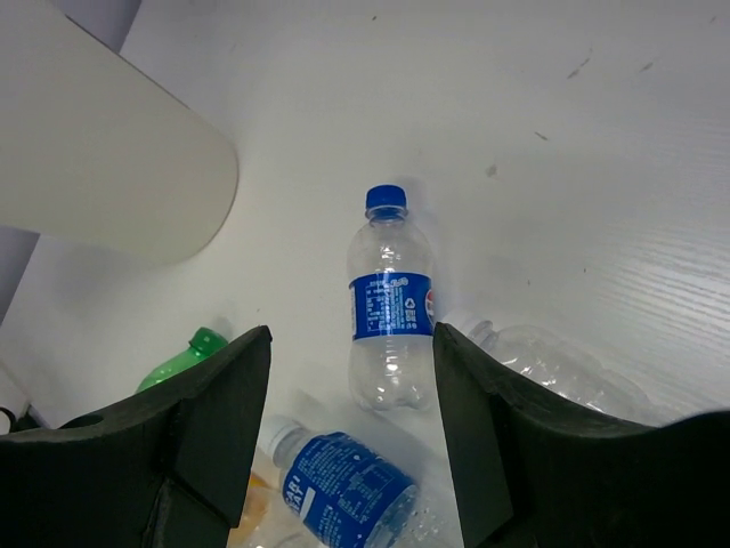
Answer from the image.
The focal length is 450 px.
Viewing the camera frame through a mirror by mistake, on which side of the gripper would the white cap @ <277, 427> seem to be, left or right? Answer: right
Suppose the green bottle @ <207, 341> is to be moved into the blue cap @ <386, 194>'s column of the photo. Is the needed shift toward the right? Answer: yes
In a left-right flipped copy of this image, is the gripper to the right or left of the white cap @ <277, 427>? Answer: left
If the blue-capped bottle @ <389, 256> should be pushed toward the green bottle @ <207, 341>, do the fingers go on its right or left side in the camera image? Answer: right
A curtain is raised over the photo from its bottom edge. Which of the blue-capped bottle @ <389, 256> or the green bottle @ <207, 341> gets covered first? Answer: the green bottle
